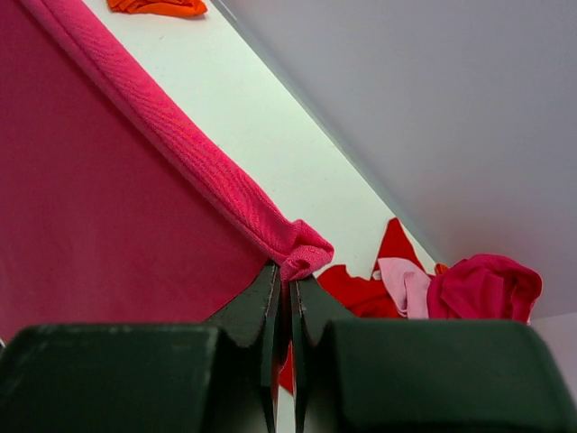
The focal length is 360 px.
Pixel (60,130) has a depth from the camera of 19.3 cm.
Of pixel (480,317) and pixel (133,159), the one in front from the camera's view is pixel (133,159).
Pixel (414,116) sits 69.6 cm from the camera.
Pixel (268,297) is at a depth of 9.9 cm.
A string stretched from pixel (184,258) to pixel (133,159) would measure 5.8 cm.
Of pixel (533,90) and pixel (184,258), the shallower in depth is pixel (184,258).
